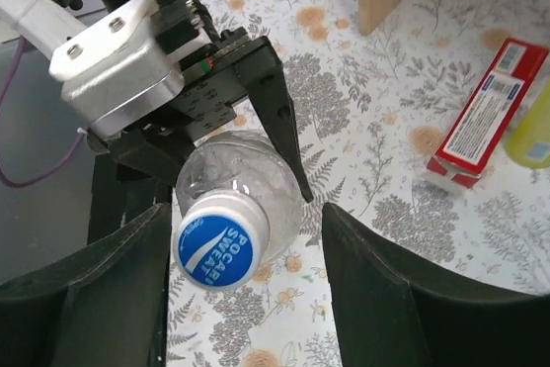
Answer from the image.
Relative to the hand, does the yellow squeeze bottle at pixel [537, 142] fall on the left or right?
Answer: right
how far is the labelled bottle at pixel [239, 195] off the gripper centerline, left or right? [cm]
Answer: left 0.2
how far in front of the tool tip is the yellow squeeze bottle at pixel [537, 142], along the approach
[cm] Just the number.
Answer: 18.5
